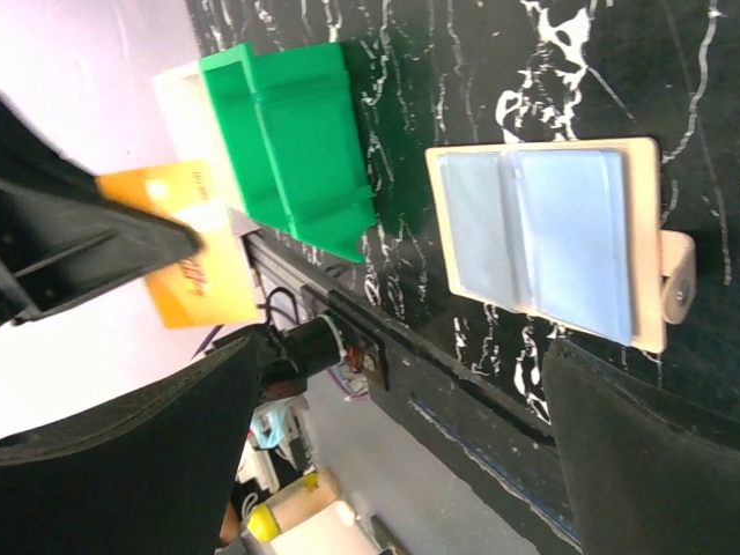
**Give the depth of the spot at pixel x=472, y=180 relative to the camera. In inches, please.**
Roughly 12in.

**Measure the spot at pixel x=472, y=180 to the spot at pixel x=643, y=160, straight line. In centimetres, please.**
Roughly 11cm.

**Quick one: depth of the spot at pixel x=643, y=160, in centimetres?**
Roughly 20cm.

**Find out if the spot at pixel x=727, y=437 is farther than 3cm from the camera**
Yes.

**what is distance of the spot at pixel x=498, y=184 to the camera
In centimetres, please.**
Roughly 27cm.

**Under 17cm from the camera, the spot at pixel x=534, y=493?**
No.

